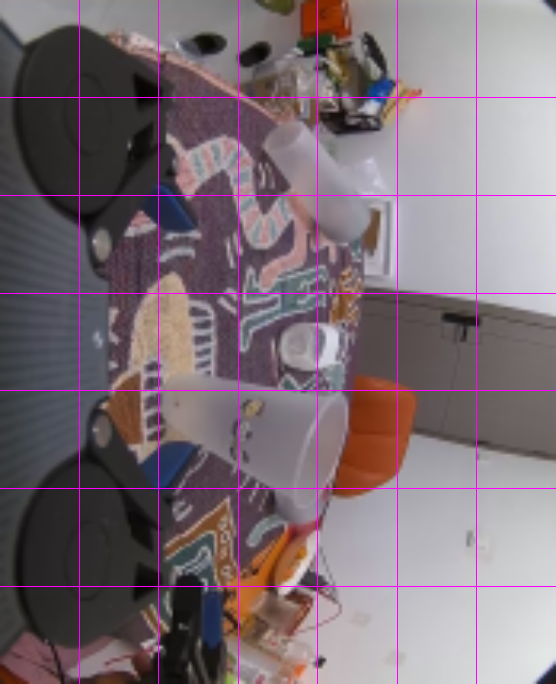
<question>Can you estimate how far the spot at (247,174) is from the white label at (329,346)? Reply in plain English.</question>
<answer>approx 0.24 metres</answer>
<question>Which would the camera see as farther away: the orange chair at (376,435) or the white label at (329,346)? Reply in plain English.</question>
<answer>The orange chair is further away.</answer>
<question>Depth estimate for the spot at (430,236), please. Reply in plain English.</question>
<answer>1.60 metres or so.</answer>
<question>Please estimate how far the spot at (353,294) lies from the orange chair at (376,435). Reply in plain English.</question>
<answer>Somewhere around 0.61 metres.</answer>
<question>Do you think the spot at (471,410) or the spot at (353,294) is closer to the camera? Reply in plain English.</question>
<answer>The spot at (353,294) sits closer.</answer>
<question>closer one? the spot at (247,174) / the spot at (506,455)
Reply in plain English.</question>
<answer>The nearer one is the spot at (247,174).</answer>
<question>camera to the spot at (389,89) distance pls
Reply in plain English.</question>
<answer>I'd estimate 1.30 metres.</answer>
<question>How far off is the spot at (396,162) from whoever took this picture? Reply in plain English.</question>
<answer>Its depth is about 1.58 metres.</answer>
